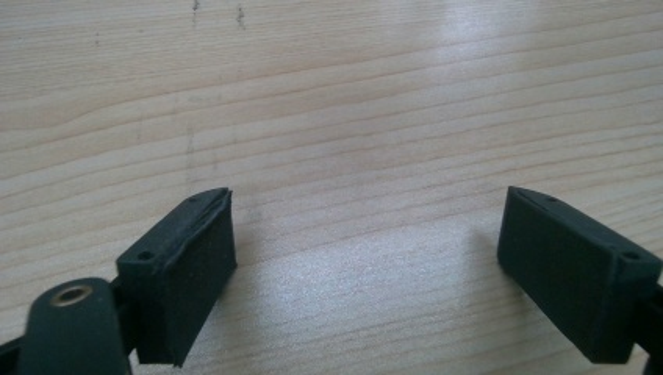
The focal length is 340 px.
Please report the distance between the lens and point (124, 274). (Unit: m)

Close to 0.06 m.

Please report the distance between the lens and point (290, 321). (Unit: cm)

Around 10 cm.

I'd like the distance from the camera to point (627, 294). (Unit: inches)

Somewhere near 2 in.

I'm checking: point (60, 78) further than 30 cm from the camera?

No.

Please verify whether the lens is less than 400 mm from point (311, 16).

Yes.

